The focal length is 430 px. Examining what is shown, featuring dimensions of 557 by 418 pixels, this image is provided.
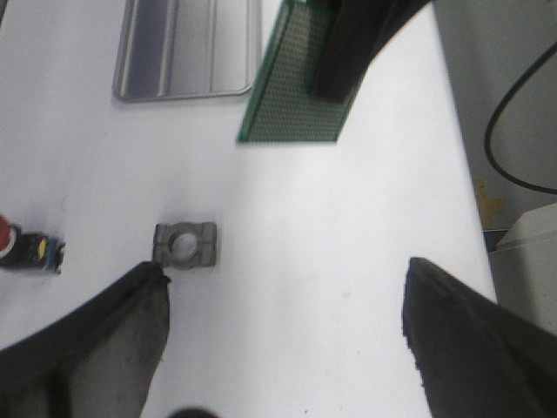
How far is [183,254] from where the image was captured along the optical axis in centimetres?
36.3

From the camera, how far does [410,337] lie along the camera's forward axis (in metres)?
0.110

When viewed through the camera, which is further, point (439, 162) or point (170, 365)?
point (439, 162)

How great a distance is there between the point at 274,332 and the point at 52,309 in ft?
0.619

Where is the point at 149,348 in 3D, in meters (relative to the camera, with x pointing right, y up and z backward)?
(-0.030, -0.036, -0.098)

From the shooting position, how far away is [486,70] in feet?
4.244

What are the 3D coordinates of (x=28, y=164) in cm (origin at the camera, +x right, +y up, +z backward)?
(-24.6, 2.5, -42.2)

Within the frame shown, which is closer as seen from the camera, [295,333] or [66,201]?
[295,333]

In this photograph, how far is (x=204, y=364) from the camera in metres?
0.330

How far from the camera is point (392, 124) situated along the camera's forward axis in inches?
15.34

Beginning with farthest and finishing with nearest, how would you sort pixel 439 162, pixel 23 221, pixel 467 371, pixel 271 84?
pixel 23 221
pixel 439 162
pixel 271 84
pixel 467 371

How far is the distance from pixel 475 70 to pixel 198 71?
1.117 meters

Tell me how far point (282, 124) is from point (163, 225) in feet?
0.727

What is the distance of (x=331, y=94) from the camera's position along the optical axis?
18.2 cm

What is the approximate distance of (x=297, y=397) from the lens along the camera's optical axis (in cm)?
31.3

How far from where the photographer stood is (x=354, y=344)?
0.322m

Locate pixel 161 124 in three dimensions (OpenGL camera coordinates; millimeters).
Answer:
(-116, 65, -422)

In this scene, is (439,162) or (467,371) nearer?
(467,371)

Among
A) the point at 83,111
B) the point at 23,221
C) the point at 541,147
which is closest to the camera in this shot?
the point at 23,221

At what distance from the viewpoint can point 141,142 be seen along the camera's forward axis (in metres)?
0.416

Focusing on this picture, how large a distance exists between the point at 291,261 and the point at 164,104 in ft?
0.676

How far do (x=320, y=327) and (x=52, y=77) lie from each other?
381mm

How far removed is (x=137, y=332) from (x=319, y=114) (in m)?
0.130
